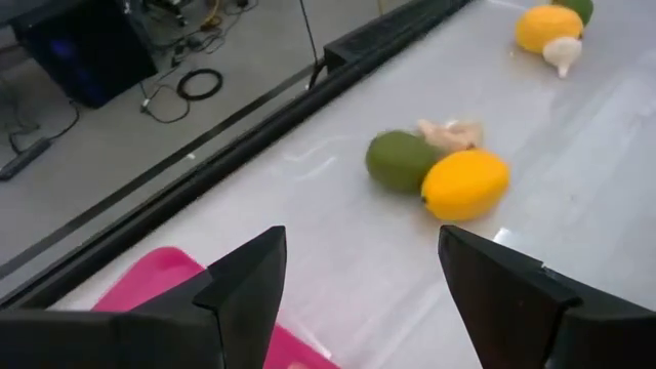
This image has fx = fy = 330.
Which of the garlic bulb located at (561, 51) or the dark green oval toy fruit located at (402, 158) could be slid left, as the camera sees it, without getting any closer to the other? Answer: the dark green oval toy fruit
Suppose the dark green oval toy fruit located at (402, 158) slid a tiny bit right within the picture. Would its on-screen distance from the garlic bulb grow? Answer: no
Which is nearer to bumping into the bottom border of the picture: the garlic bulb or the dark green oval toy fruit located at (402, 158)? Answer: the dark green oval toy fruit
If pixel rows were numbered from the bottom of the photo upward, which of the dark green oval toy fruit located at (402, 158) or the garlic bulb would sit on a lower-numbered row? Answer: the dark green oval toy fruit
